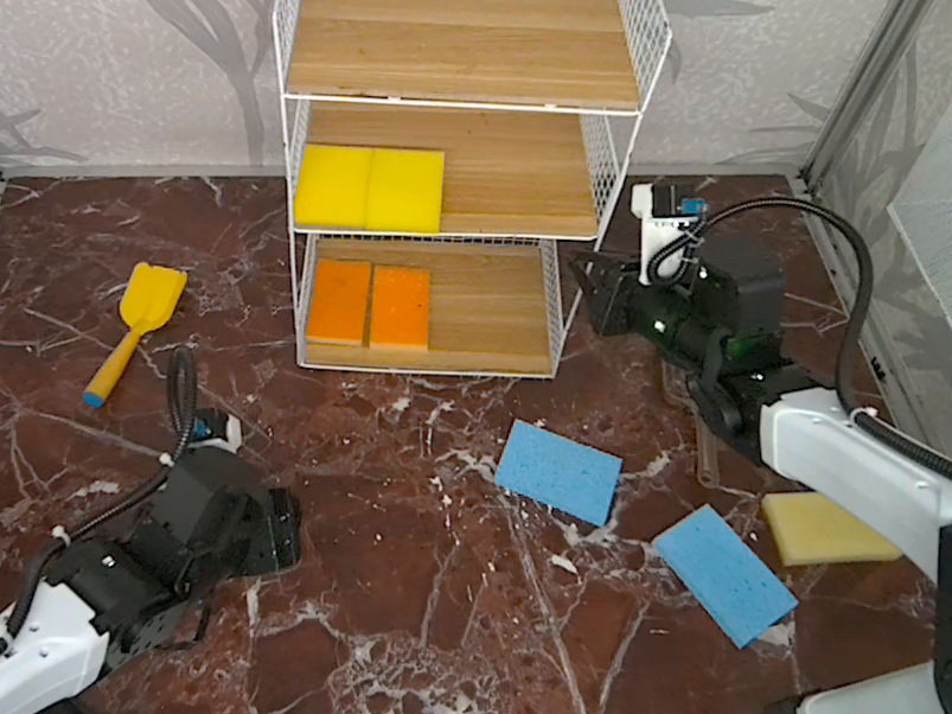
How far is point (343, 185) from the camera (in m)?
0.841
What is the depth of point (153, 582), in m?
0.612
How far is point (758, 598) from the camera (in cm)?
85.4
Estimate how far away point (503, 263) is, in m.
1.130
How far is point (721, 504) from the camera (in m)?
0.924
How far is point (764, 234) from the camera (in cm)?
117.6
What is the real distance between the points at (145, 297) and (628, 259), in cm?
59.6
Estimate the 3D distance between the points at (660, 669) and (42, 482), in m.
0.655
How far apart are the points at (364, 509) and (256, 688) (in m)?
0.202
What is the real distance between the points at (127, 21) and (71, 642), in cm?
76.6
